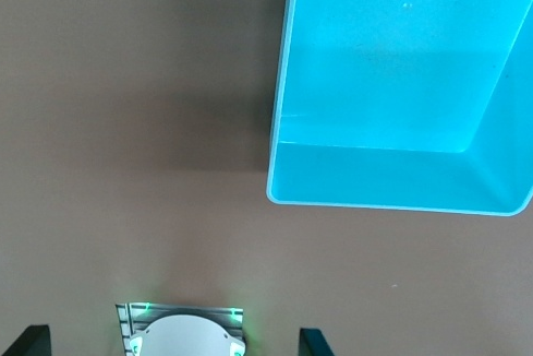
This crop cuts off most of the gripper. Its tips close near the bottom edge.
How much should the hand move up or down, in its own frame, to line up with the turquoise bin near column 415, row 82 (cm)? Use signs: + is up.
13.2
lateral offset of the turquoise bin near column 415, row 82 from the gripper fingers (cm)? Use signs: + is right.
22.5
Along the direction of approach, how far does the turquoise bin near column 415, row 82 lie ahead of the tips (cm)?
27.5
